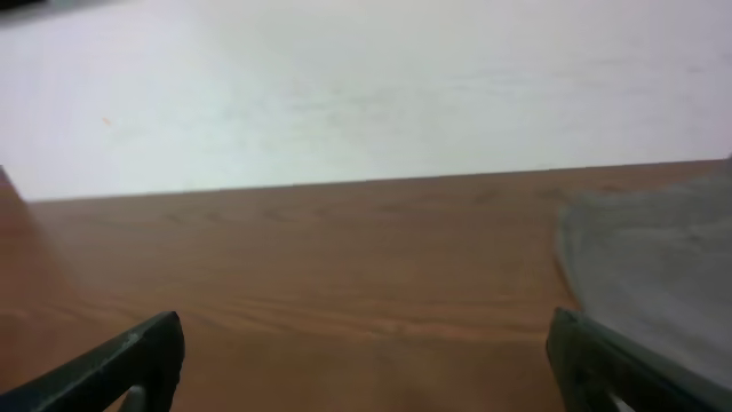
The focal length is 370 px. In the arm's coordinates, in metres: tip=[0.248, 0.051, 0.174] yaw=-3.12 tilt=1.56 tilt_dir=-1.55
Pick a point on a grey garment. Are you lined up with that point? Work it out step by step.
Grey garment: pixel (644, 239)
Going straight down, the gripper lands: below the picture
Gap right in the picture ≈ 0.264 m
Gap up in the picture ≈ 0.266 m
Picture right, in the arm's axes = (cos(yaw), sin(yaw)) = (cos(-3.12), sin(-3.12)) = (-1.000, -0.022)
Picture up, in the arm's axes = (-sin(yaw), cos(yaw)) = (0.022, -1.000)
Move = gap right × picture right + gap up × picture up = 0.264 × (-1.000, -0.022) + 0.266 × (0.022, -1.000) = (-0.258, -0.272) m
Target = tip + move = (0.248, 0.051) + (-0.258, -0.272) = (-0.010, -0.221) m
Distance to move = √((-0.258)² + (-0.272)²) = 0.375 m
Lined up (within 0.02 m)? 0.375 ≥ 0.02, so no
